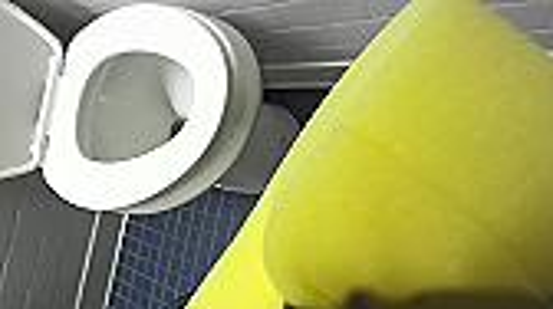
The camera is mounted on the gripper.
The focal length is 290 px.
If you stretched a string from pixel <314, 21> straight to pixel <176, 258>, how long would it be?

81.6 centimeters

Depth estimate for pixel <245, 54>, please.

41.2 centimeters

Of the open toilet located at <205, 100> and pixel <133, 83>, which lies nearer to the camera?

The open toilet located at <205, 100>

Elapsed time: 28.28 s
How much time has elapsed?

The elapsed time is 28.28 s.

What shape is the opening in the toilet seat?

The opening is a rounded oval.

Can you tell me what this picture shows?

A white toilet with its lid open stands in a tiled bathroom with a dark blue floor, while a large bright yellow object fills much of the right side.

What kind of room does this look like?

A tiled bathroom

